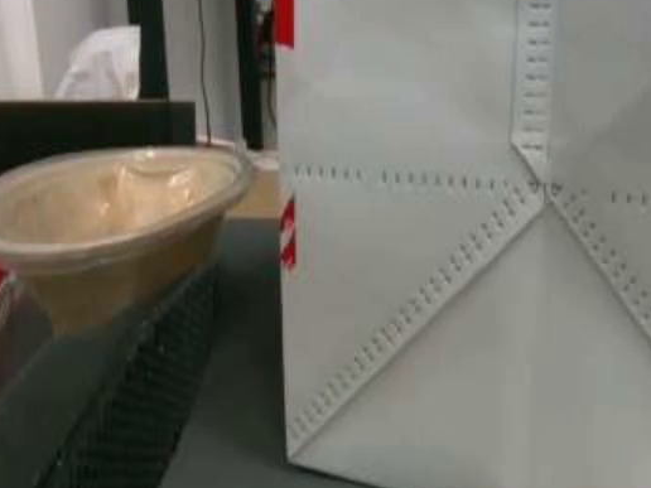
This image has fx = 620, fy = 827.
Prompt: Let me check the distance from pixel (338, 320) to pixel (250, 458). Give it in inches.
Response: 2.5 inches

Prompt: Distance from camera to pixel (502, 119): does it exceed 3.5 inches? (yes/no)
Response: yes

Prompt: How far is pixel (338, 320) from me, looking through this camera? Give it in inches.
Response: 9.2 inches

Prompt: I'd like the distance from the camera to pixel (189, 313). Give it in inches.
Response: 4.4 inches

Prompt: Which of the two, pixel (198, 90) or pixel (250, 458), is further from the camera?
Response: pixel (198, 90)

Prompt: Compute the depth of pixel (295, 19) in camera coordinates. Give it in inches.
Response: 8.7 inches

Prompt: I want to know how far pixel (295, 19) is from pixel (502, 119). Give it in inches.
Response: 3.1 inches

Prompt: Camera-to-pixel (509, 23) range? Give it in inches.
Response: 7.6 inches

